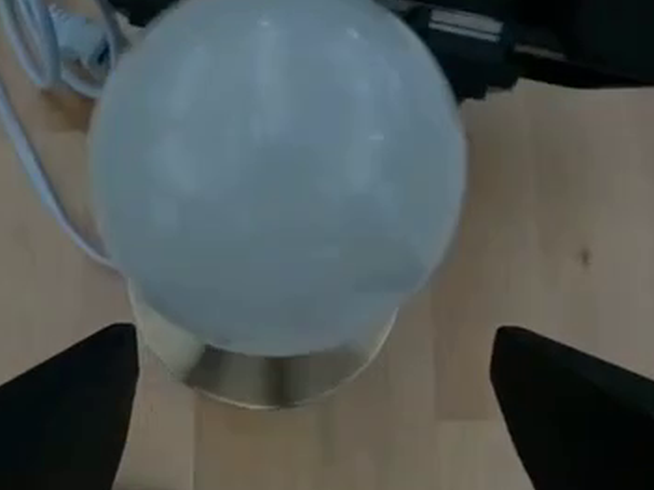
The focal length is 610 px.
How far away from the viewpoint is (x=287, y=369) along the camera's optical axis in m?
0.215

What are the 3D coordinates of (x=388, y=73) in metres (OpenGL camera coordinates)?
(0.009, 0.025, -0.091)

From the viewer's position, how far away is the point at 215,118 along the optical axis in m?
0.086

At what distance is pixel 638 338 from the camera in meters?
0.233

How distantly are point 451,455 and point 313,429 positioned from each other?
48 millimetres

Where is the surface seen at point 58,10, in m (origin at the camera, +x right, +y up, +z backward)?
(-0.105, 0.092, -0.226)

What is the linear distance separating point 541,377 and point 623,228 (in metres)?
0.166

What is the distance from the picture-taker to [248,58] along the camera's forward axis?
0.284 ft

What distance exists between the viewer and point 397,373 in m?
0.220

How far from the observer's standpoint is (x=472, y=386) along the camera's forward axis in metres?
0.222

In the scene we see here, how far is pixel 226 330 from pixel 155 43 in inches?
1.80

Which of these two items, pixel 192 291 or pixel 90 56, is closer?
pixel 192 291

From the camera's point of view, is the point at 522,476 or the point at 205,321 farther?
the point at 522,476

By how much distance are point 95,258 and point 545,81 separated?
0.528 feet

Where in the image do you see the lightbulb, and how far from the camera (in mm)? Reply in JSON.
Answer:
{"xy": [278, 157], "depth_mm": 87}

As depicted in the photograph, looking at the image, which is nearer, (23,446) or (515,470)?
(23,446)

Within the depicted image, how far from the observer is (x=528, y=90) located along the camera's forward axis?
0.807 feet

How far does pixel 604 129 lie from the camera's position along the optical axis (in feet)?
0.808
